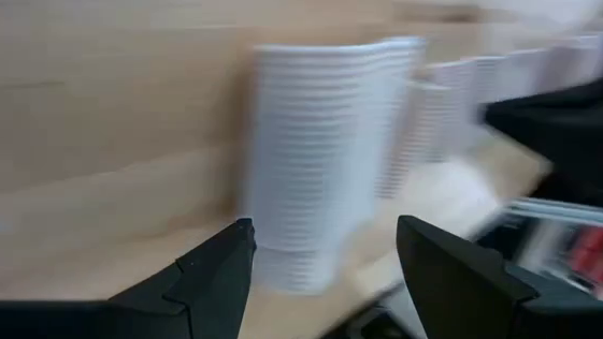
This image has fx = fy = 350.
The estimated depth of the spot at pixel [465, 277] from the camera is 7 cm.
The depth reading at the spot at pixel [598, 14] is 39 cm.
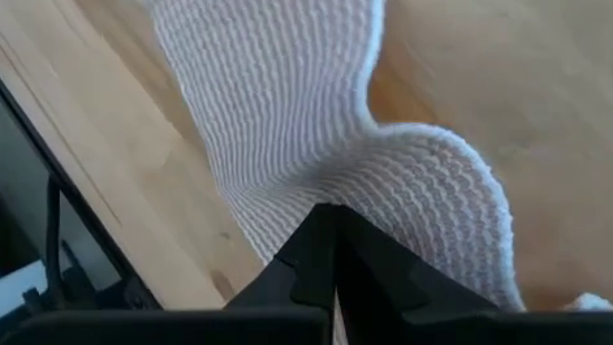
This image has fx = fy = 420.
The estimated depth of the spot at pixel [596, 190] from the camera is 8 cm.
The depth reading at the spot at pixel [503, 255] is 8 cm.
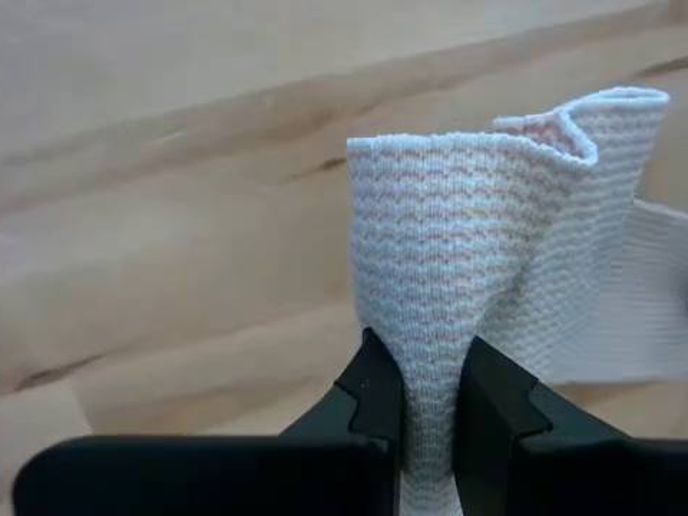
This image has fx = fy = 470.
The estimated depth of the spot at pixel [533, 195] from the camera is 9 cm.
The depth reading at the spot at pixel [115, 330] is 18 cm.
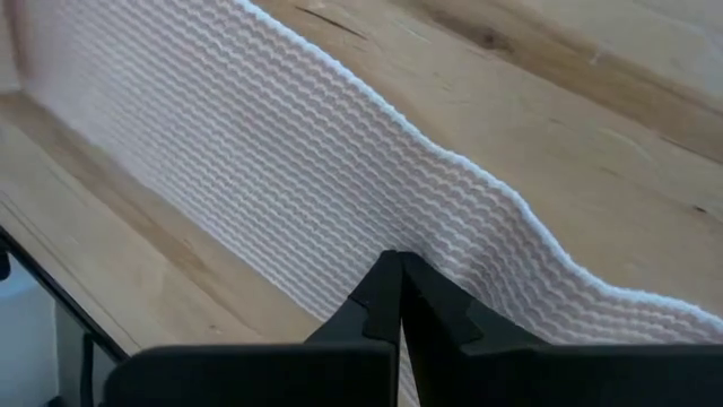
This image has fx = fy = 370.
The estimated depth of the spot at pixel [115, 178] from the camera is 16 cm.
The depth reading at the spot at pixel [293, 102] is 10 cm.
